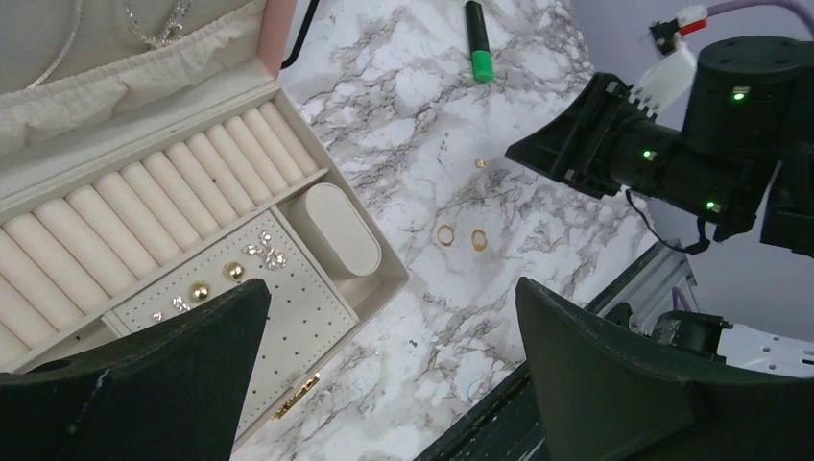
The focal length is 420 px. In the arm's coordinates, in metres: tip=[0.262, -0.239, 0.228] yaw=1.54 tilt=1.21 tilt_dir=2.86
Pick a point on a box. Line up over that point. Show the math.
Box: pixel (323, 307)
Where the gripper would land: (250, 319)
Error right in the picture: about 0.029 m
Error up in the picture: about 0.005 m
Picture right, in the arm's axes = (cos(yaw), sin(yaw)) = (cos(1.54), sin(1.54)) = (0.031, 1.000)
Picture up, in the arm's axes = (-sin(yaw), cos(yaw)) = (-1.000, 0.031)
Move = error right * picture right + error up * picture up = 0.029 * (0.031, 1.000) + 0.005 * (-1.000, 0.031) = (-0.004, 0.029) m
Goal = tip + move = (0.262, -0.239) + (-0.004, 0.029) = (0.258, -0.210) m
Length of the move = sqrt((-0.004)^2 + 0.029^2) = 0.029 m
Lined up already (within 0.02 m)? 0.029 >= 0.02, so no
